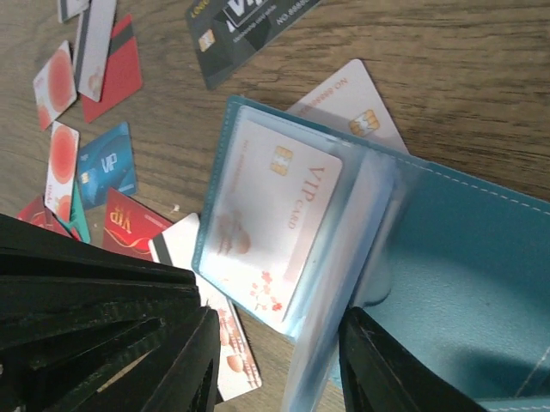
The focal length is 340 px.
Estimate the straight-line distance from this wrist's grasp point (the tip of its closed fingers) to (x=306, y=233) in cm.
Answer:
5.4

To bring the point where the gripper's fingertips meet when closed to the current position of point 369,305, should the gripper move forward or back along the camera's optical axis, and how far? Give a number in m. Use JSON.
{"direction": "forward", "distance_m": 0.043}

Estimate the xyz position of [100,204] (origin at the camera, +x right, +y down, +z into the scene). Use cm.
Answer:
(-14.0, -0.1, 27.2)

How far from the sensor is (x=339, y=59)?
0.144 meters

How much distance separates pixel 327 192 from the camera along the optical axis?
5.34 inches

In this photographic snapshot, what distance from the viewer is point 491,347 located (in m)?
0.113

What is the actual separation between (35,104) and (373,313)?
0.379m

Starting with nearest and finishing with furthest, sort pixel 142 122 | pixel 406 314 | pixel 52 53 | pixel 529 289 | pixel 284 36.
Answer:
pixel 529 289
pixel 406 314
pixel 284 36
pixel 142 122
pixel 52 53

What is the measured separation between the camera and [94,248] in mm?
122

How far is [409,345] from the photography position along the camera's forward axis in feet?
0.425

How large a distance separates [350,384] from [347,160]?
79 mm

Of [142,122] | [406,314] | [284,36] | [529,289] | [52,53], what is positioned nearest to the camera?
[529,289]

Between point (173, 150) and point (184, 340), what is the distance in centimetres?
16.2

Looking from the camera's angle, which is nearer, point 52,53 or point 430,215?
point 430,215

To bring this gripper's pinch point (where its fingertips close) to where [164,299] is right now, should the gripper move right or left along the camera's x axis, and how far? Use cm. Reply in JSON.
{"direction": "left", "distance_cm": 4.0}

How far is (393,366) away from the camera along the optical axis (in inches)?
2.42

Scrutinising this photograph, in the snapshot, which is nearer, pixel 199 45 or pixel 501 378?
pixel 501 378

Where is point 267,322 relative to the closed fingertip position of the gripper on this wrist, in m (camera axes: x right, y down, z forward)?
(-0.004, 0.022, 0.068)

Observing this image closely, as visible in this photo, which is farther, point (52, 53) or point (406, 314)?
point (52, 53)

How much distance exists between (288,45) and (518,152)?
0.349ft

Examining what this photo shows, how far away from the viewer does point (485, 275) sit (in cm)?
11.3

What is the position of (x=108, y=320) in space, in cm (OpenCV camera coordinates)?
(-5.3, 3.7, 10.7)

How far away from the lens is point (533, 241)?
10.5 cm

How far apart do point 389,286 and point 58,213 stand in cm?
31.4

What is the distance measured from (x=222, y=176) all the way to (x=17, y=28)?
353 millimetres

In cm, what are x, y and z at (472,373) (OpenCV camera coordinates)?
(7.0, 5.9, 11.7)

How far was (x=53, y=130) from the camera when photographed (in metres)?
0.317
